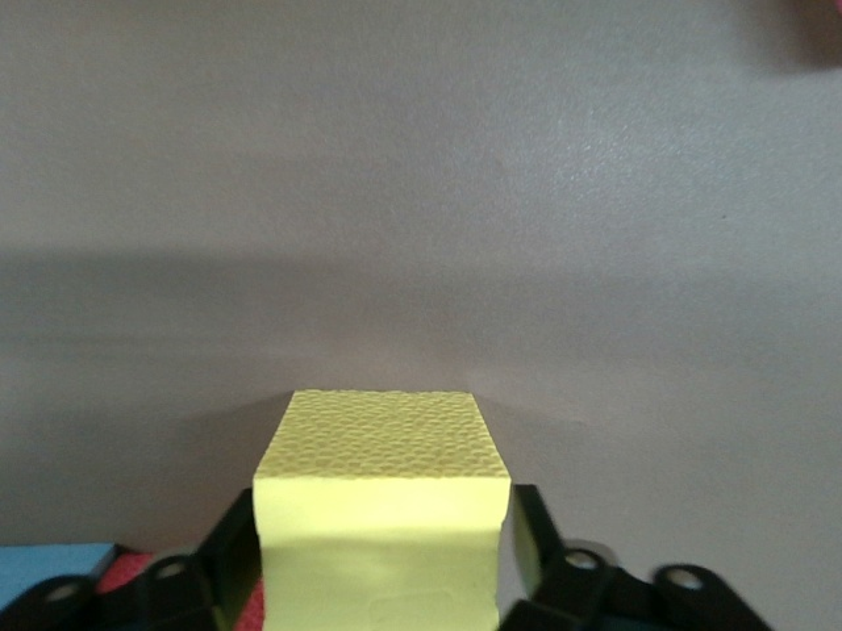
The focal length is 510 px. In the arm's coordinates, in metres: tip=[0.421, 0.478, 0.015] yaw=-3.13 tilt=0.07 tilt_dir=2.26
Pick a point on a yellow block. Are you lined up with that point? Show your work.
Yellow block: pixel (382, 487)
Spot straight below the gripper: (390, 502)
Offset right in the image ≈ -0.001 m
Offset up in the image ≈ 0.030 m
Image right, in the arm's axes = (cos(yaw), sin(yaw)) = (cos(-3.13), sin(-3.13)) = (-1.000, -0.012)
Image up, in the arm's axes = (-sin(yaw), cos(yaw)) = (0.012, -1.000)
Move = offset right × image right + offset up × image up = -0.001 × (-1.000, -0.012) + 0.030 × (0.012, -1.000) = (0.001, -0.030) m
Target = tip + move = (0.421, 0.478) + (0.001, -0.030) = (0.422, 0.448) m
Distance to move = √(0.001² + (-0.030)²) = 0.030 m
Lined up (within 0.02 m)? 0.030 ≥ 0.02, so no
